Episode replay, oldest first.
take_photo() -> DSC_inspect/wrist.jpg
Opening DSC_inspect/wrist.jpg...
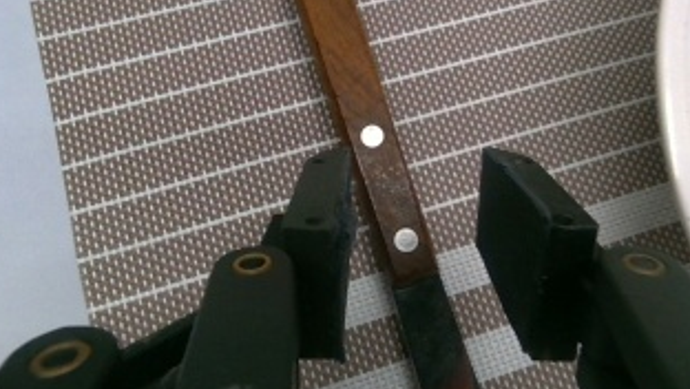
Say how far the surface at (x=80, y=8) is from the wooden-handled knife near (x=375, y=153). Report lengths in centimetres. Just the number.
9.7
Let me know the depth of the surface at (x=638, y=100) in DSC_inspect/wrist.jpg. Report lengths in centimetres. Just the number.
13.6
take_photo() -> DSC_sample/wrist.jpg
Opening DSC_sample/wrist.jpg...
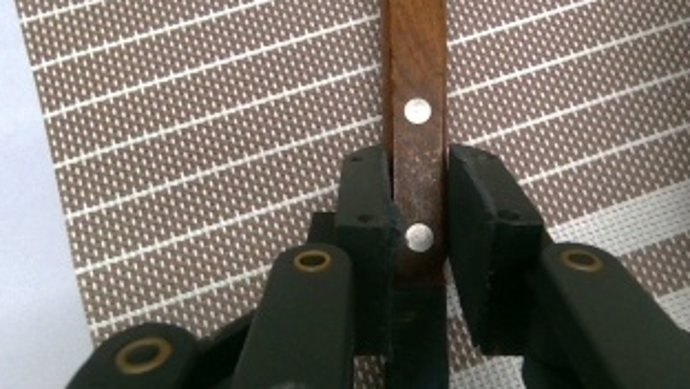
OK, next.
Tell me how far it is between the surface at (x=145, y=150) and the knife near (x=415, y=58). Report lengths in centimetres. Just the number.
6.7
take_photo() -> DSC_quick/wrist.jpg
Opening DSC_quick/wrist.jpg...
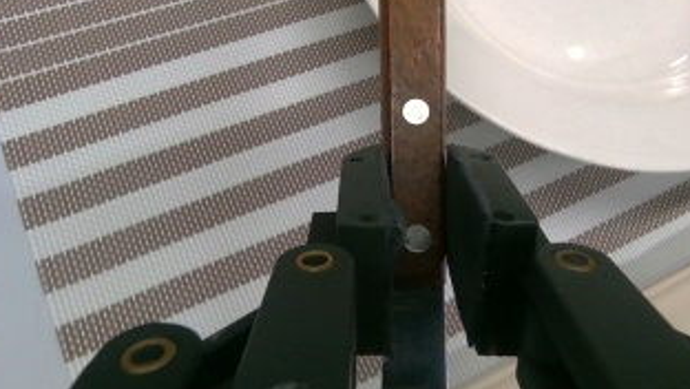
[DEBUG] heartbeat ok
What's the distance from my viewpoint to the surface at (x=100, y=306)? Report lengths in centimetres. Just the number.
16.1
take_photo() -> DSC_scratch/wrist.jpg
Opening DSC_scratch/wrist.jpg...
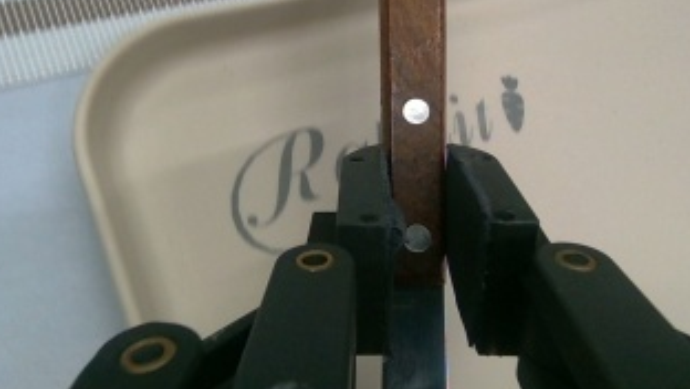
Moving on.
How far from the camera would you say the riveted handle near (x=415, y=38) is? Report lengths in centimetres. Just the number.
9.3
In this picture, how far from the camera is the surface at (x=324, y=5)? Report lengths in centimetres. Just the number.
14.4
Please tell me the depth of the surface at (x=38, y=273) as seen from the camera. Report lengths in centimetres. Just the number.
11.6
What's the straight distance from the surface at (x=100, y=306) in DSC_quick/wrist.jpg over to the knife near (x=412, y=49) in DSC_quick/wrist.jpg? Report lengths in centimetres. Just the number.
13.2
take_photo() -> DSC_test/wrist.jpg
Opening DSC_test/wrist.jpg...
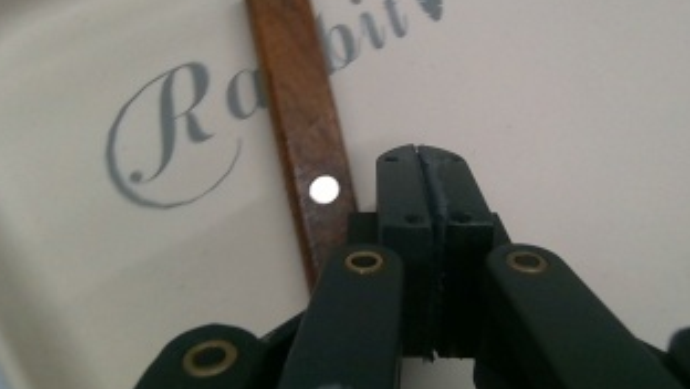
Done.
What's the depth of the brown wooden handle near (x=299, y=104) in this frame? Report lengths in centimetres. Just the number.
10.9
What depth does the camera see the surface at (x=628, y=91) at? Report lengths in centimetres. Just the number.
13.3
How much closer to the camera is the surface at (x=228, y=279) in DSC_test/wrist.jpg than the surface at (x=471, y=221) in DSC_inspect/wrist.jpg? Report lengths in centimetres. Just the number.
2.5
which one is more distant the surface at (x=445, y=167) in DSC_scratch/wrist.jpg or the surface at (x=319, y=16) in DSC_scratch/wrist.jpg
surface at (x=319, y=16) in DSC_scratch/wrist.jpg
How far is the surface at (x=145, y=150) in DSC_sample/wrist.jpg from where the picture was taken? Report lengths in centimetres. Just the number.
11.6
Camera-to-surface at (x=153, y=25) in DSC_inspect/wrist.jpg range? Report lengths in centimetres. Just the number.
14.0
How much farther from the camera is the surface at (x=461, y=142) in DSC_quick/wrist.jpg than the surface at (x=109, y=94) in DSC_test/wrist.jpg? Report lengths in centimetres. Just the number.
7.5
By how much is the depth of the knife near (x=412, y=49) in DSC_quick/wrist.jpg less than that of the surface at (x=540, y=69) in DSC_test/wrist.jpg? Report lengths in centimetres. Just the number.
3.9
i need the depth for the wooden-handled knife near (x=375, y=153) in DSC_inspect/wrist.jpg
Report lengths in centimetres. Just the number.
12.2
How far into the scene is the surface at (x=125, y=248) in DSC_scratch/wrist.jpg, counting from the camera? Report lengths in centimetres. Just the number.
11.1
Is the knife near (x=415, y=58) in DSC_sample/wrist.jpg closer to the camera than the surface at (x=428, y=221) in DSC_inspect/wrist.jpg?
Yes.
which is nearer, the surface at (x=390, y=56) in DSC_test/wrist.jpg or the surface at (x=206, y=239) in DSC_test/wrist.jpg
surface at (x=206, y=239) in DSC_test/wrist.jpg
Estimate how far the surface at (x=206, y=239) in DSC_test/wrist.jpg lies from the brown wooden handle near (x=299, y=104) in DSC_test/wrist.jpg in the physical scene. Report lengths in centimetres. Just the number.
3.6
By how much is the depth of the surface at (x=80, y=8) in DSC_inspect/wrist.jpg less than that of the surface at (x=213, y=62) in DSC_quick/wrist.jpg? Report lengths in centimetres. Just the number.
4.8
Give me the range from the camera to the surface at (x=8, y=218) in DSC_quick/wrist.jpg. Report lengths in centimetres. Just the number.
16.6
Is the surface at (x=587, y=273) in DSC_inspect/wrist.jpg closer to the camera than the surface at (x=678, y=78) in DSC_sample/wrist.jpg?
Yes.
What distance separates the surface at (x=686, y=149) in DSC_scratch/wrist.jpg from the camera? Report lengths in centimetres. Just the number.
16.8
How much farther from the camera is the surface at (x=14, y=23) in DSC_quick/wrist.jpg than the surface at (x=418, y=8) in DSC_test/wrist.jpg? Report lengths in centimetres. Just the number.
5.2
